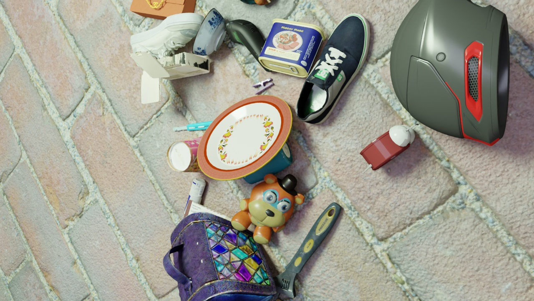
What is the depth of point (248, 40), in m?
0.83
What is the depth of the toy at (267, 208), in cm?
82.5
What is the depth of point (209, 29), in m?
0.85
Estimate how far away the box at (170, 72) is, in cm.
87.9
